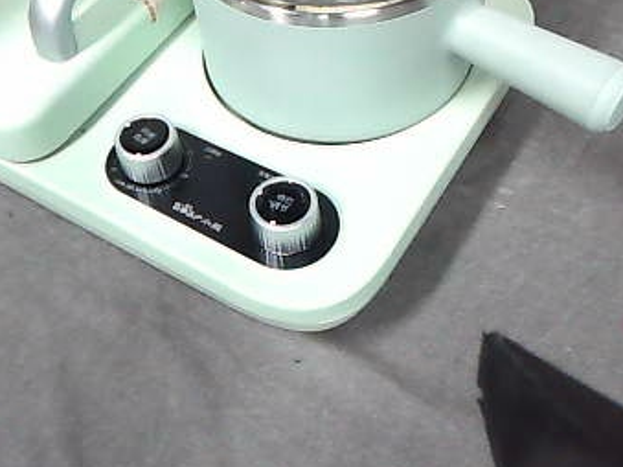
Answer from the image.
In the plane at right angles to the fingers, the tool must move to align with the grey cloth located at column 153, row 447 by 3.0 cm left and 19.9 cm down.
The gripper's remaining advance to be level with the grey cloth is 21.9 cm.
